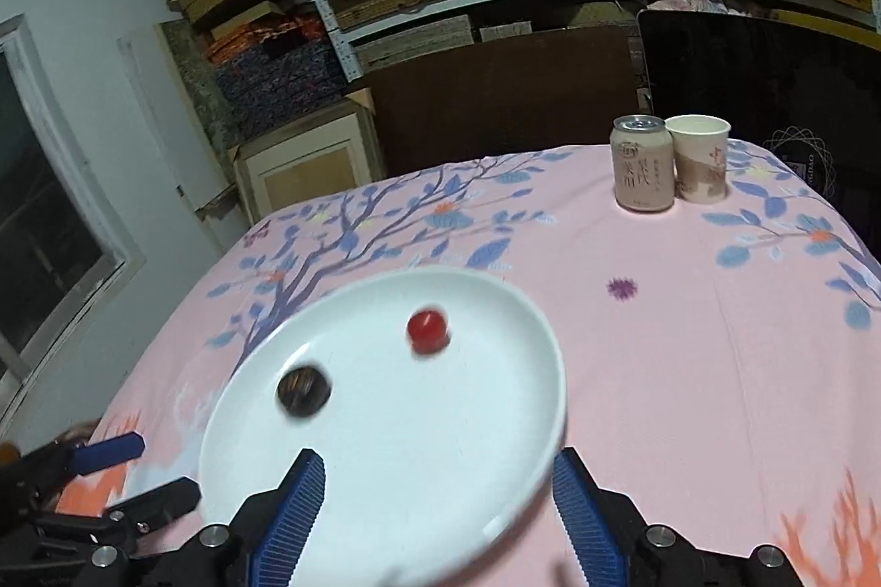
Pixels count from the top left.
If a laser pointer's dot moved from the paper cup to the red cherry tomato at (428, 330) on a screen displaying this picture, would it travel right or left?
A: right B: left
B: left
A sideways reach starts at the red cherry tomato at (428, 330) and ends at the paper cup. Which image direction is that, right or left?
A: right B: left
A: right
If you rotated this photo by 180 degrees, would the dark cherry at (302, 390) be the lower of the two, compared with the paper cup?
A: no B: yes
A: no
